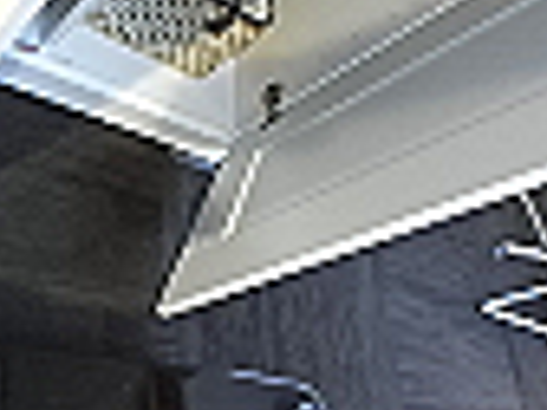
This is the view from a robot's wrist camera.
the wardrobe doors @ column 472, row 120 observed depth: 0.64 m
estimated depth of the spot at column 524, row 263: 2.14 m
the spot at column 380, row 107 depth value: 0.81 m
